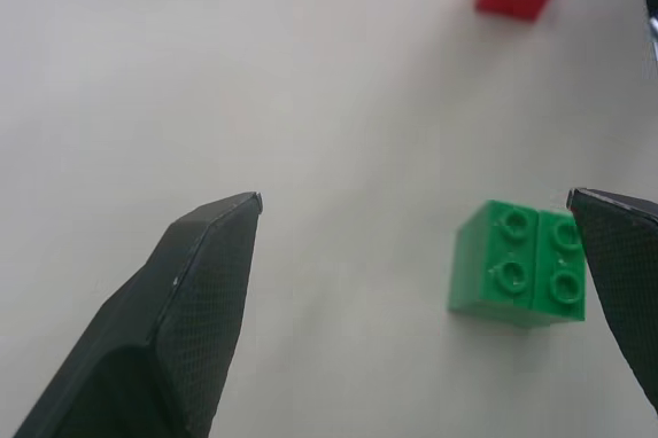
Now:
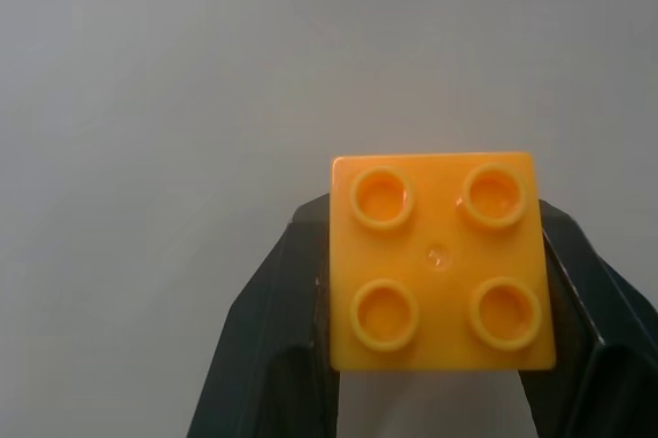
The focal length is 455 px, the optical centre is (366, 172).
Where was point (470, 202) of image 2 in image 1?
moved
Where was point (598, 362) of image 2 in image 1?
on the gripper
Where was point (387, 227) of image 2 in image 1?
moved
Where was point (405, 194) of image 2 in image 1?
moved
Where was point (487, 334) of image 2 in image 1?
moved
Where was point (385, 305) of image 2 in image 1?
moved
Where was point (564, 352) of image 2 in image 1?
on the gripper
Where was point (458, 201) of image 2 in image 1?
moved
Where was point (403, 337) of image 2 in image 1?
moved
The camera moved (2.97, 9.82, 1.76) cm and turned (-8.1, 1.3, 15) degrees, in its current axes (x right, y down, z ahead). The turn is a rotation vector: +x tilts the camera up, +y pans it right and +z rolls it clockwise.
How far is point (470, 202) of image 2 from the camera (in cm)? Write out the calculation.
Same point in image 1: it moved, so can't triangulate
Depth ≈ 7.1 cm
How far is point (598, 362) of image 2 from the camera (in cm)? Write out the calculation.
Same point in image 1: it moves with the camera, so can't triangulate
Depth ≈ 5.8 cm
